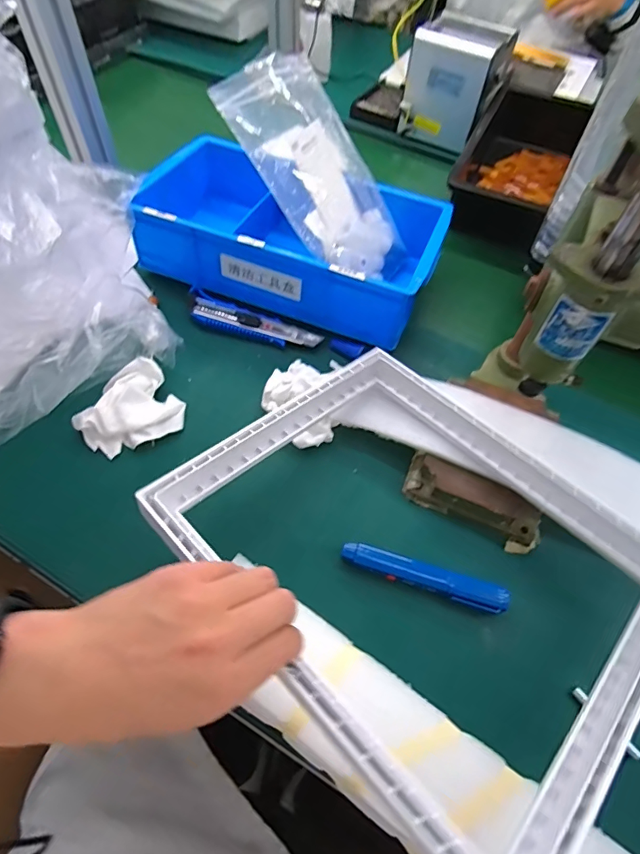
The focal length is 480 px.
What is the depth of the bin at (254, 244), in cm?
60.1
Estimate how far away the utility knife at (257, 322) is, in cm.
56.5
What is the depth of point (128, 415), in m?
0.478
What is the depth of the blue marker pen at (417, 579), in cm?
42.8
